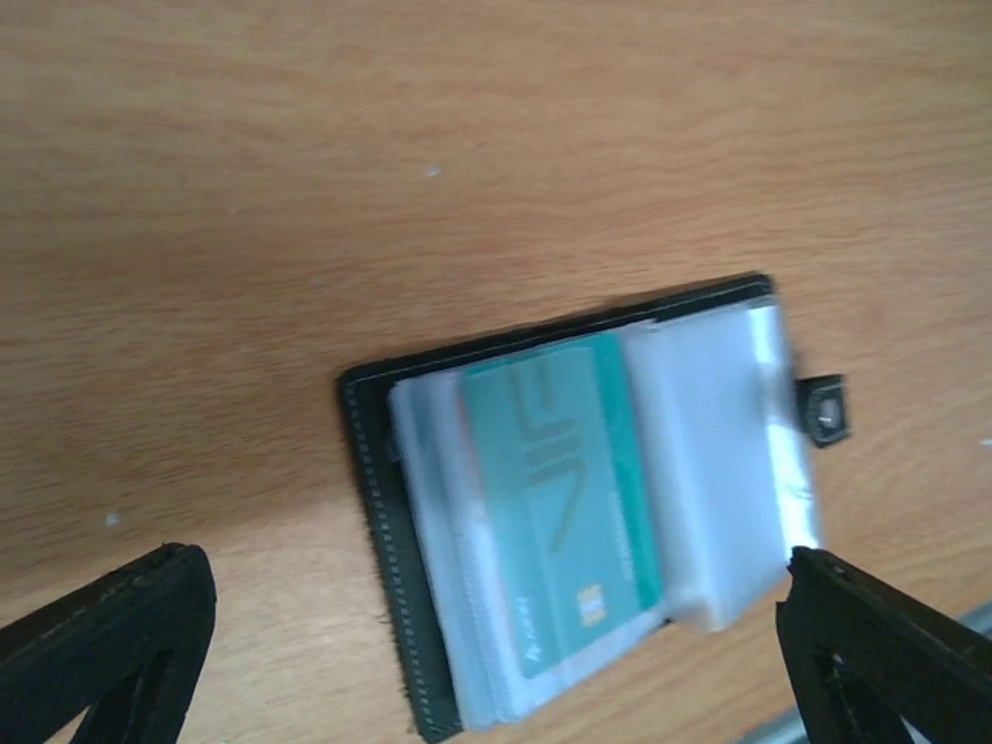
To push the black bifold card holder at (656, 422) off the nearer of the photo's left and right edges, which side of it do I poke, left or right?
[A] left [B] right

A

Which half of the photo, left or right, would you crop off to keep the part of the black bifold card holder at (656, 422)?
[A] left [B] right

A

